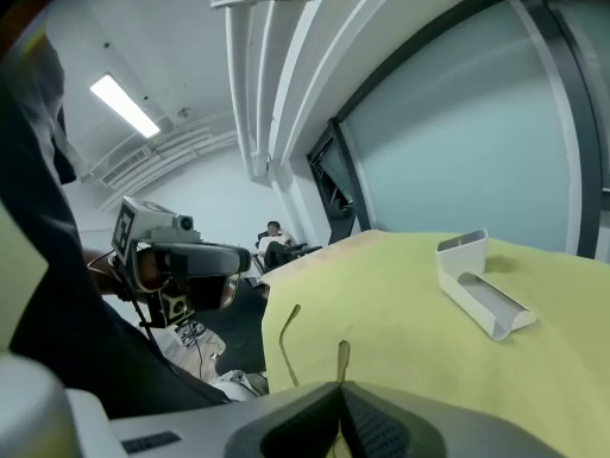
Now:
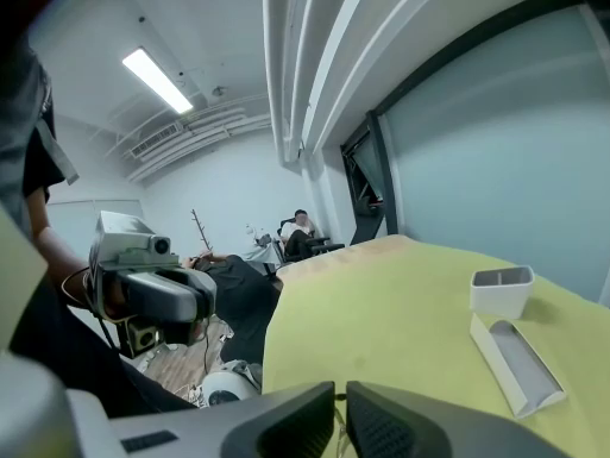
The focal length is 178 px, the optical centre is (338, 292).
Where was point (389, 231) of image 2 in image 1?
[362, 228]
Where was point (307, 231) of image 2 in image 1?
[283, 241]
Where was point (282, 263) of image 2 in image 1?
[263, 273]
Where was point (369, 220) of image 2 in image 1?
[342, 221]
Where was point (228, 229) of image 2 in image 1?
hidden
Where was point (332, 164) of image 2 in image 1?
[300, 173]
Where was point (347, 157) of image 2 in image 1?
[314, 165]
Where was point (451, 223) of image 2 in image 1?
[418, 212]
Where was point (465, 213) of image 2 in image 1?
[429, 201]
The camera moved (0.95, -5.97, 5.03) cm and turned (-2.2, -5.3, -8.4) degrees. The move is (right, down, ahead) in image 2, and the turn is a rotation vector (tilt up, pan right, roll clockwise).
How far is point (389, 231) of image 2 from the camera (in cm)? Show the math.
Match in image 1: (362, 228)
Lens distortion: small
With the camera's turn undone = (362, 228) rotated by (2.2, 5.3, 8.4) degrees = (389, 224)
Shift in y = 224 - 231 = -7 px, too small to triangulate
Estimated depth ≈ 165.9 cm
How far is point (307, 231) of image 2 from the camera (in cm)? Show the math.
Match in image 1: (283, 241)
Lens distortion: small
With the camera's turn undone = (283, 241) rotated by (2.2, 5.3, 8.4) degrees = (308, 228)
Shift in y = 228 - 231 = -3 px, too small to triangulate
Estimated depth ≈ 260.0 cm
